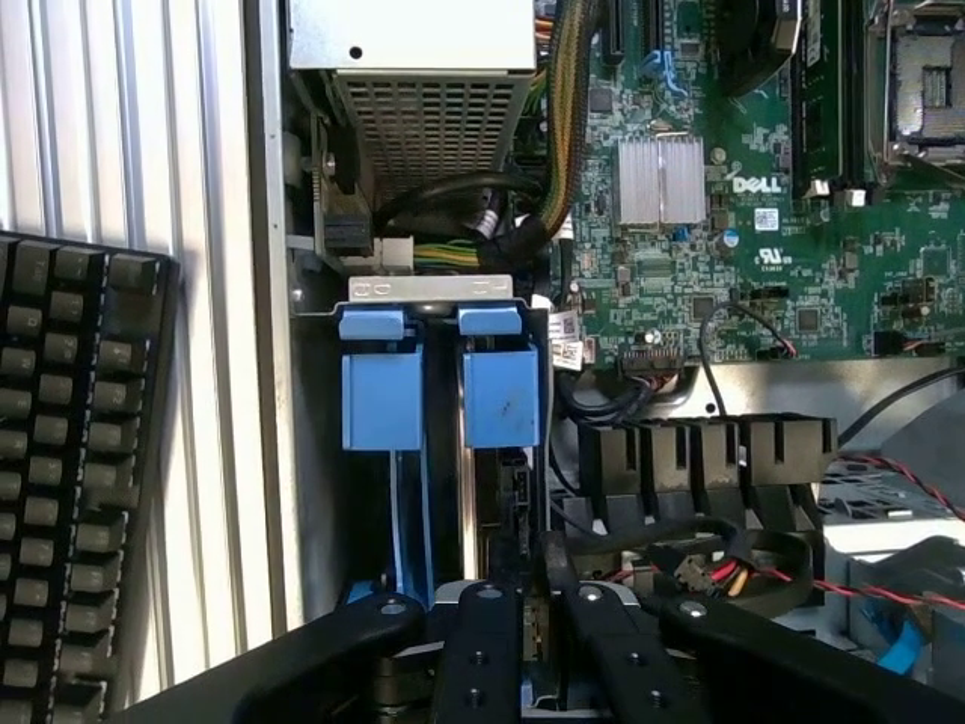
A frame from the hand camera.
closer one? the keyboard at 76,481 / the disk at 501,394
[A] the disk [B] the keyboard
[A] the disk
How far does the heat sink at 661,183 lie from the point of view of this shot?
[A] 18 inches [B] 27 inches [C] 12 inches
[C] 12 inches
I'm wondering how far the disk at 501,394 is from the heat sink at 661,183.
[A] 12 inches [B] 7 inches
[B] 7 inches
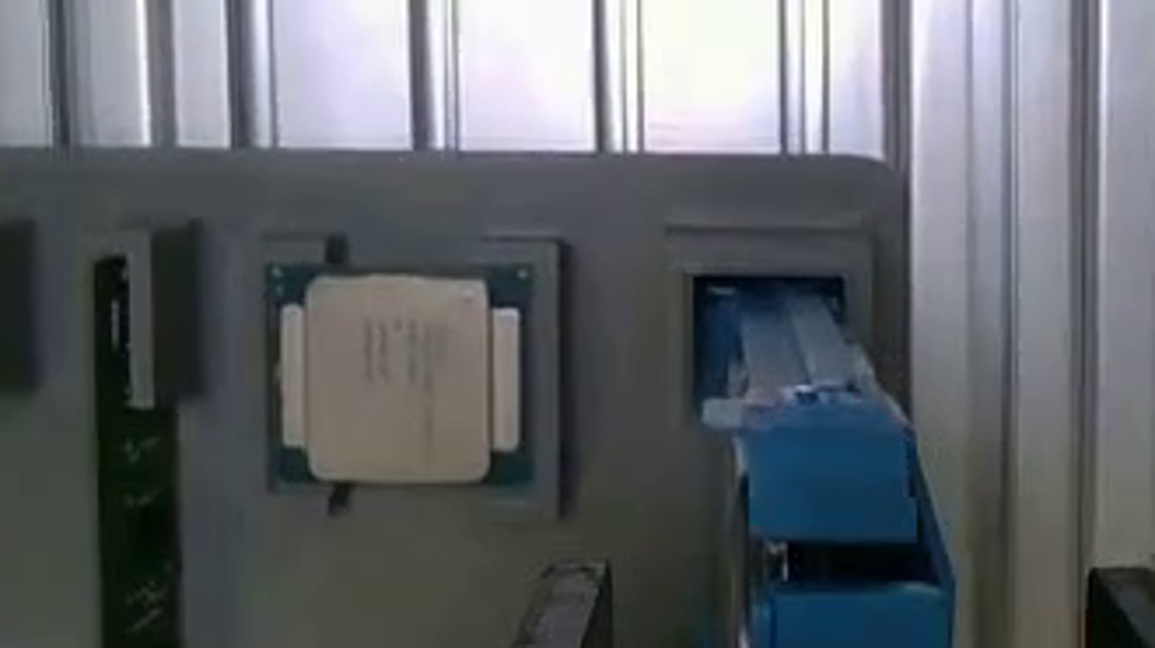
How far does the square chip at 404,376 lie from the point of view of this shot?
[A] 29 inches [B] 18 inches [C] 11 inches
[C] 11 inches
